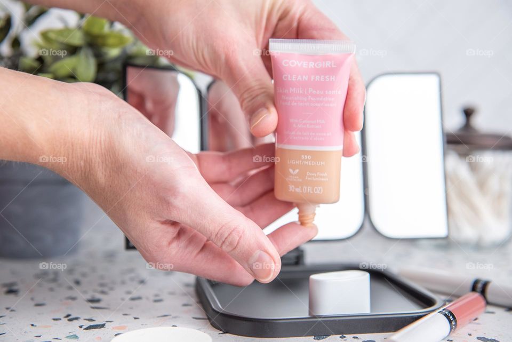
**Question:** If I'm looking through this camera, how far away is the surface at x=458, y=173? Tell me briefly.
**Answer:** 64.9 cm, roughly.

**Question:** I'd like to know the distance between the white cap seen at x=339, y=293 and the foundation tube seen at x=309, y=120. Tell me briefly.
**Answer:** It's about 11.2 cm.

**Question:** how far between the black tray seen at x=294, y=302 and the surface at x=66, y=235
Tell me briefly.
**Answer:** Just about 24.4 cm.

**Question:** Of the surface at x=66, y=235 and the foundation tube seen at x=309, y=120, which has the smaller depth? Tell me briefly.
**Answer:** Pretty sure it's the foundation tube seen at x=309, y=120.

**Question:** how far away is the black tray from the camera in this shot
Tell me briefly.
**Answer:** It's roughly 49.8 cm from the lens.

